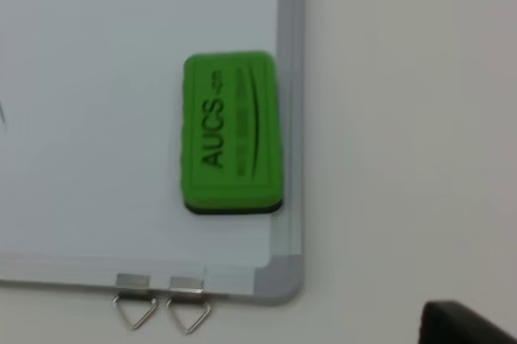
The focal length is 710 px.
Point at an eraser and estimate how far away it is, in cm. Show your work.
Position in the image: (232, 131)
Edges: (182, 132), (279, 132)
Apparent size = 279 - 182 = 97 px
True size ~ 5.9 cm
Distance = focal length * true size / apparent size = 710 * 5.9 / 97 = 43.2 cm
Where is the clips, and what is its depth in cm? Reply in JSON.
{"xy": [187, 285], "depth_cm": 39.8}
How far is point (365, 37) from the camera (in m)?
0.489
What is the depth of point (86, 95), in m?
0.489
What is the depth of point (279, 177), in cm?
41.5
